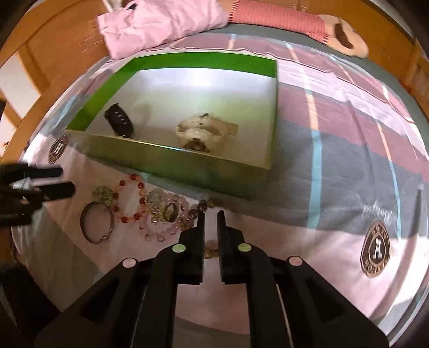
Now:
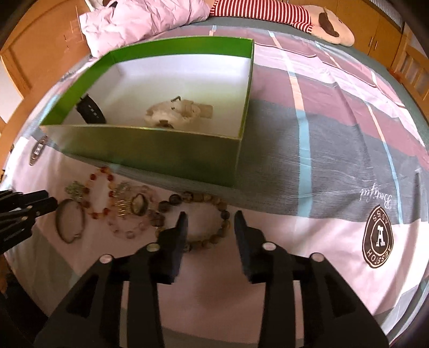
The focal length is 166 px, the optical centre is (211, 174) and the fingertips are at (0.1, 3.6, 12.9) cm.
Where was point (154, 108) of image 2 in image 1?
[183, 123]
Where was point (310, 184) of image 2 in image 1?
[319, 200]
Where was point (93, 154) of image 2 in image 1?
[121, 161]
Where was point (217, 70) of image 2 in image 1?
[241, 86]
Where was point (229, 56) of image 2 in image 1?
[253, 74]
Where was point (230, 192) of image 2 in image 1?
[250, 205]
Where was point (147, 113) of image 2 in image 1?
[179, 129]
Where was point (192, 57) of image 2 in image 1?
[216, 72]
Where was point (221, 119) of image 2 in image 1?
[246, 138]
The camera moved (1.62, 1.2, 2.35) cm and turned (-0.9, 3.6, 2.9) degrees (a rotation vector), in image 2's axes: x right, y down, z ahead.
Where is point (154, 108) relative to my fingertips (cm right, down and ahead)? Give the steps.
Match in image 1: (183, 123)
Lens distortion: too large to triangulate
Estimated depth ≈ 17.4 cm
Right of the camera ≈ -6.8 cm
Down from the camera ≈ -7.7 cm
From the fingertips = (right, down, depth) − fingertips = (-6.8, -7.7, 17.4) − (0.1, 3.6, 12.9) = (-6.9, -11.3, 4.5) cm
Would closing now pinch that exact spot? no
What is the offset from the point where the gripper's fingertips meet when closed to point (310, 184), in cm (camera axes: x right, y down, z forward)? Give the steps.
Match in image 1: (319, 200)
Lens distortion: too large to triangulate
Estimated depth ≈ 15.5 cm
Right of the camera ≈ 10.5 cm
Down from the camera ≈ 1.1 cm
From the fingertips = (right, down, depth) − fingertips = (10.5, 1.1, 15.5) − (0.1, 3.6, 12.9) = (10.4, -2.5, 2.6) cm
Would closing now pinch that exact spot? no
